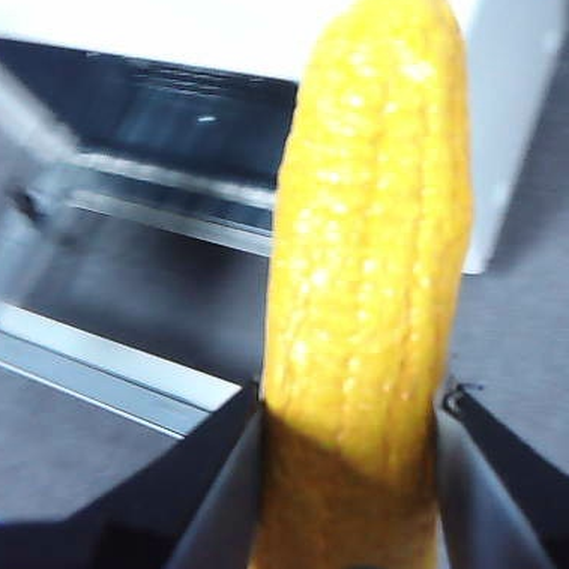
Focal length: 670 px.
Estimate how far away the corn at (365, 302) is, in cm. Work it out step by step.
Physical size: about 3.1 cm
Edge pixels: (268, 294), (453, 311)
Apparent size = sqrt((453 - 268)^2 + (311 - 294)^2) = 186 px
Distance from the camera = focal length * physical size / apparent size = 670 * 3.1 / 186 = 11.2 cm
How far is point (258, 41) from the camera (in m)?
0.314
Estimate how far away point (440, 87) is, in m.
0.108
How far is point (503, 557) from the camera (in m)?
0.089
